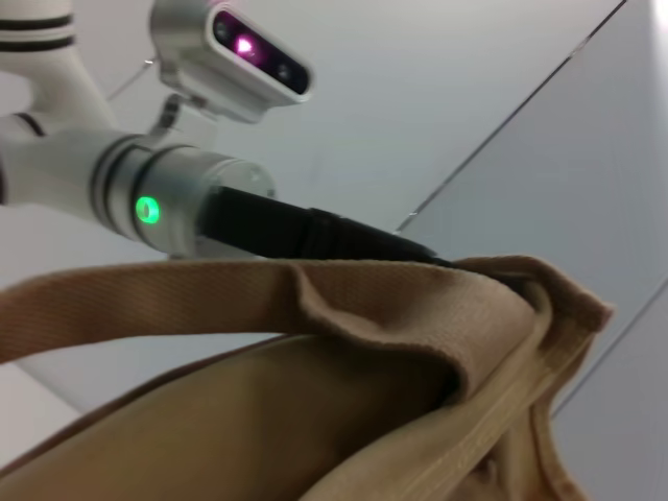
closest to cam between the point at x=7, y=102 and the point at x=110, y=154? the point at x=110, y=154
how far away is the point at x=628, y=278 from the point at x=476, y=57 41.7 cm
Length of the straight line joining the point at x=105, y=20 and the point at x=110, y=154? 44.8 cm
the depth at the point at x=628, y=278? 65.1 cm
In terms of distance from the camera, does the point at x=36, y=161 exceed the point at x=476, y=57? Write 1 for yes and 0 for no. 0
